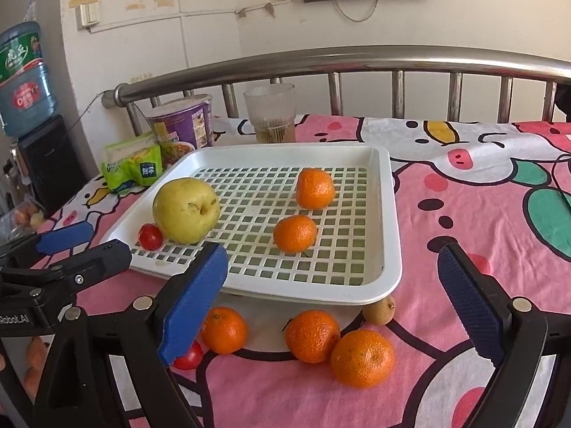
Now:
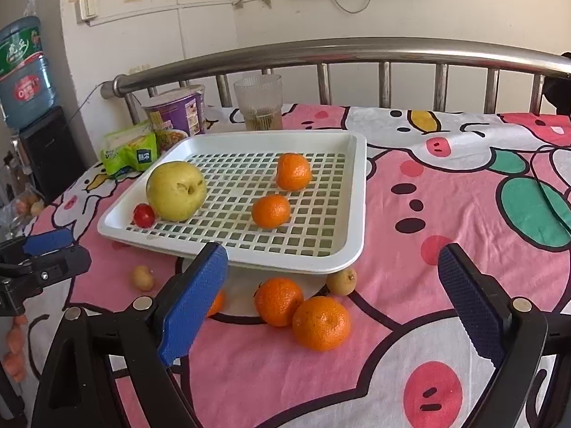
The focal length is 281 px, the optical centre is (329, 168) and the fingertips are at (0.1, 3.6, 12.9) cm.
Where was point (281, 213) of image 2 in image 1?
[307, 236]
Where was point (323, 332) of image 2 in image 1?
[368, 370]
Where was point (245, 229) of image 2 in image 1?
[265, 253]
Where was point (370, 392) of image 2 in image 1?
[417, 426]
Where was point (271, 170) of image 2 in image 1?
[288, 186]
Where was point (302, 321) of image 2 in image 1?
[342, 359]
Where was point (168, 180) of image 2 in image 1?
[177, 199]
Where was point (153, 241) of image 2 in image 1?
[161, 268]
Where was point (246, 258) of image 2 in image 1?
[273, 289]
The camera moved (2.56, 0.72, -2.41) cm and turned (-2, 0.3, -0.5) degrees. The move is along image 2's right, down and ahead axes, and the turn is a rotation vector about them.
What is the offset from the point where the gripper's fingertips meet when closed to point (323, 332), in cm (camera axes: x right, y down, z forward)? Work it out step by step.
Match in image 1: (368, 370)
Lens distortion: too large to triangulate
Depth by eye: about 16.5 cm
Right of the camera: about -0.4 cm
Down from the camera: about 11.0 cm
From the fingertips = (right, down, depth) - fingertips = (-0.4, 11.0, 16.5) - (0.1, 3.6, 12.9) = (-0.5, 7.4, 3.6) cm
Between the fingers? no
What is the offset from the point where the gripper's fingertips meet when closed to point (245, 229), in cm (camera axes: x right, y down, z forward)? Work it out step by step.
Match in image 1: (265, 253)
Lens distortion: too large to triangulate
Depth by eye: about 28.1 cm
Right of the camera: about -8.9 cm
Down from the camera: about 6.4 cm
From the fingertips = (right, down, depth) - fingertips = (-8.9, 6.4, 28.1) - (0.1, 3.6, 12.9) = (-9.0, 2.8, 15.2) cm
Between the fingers? no
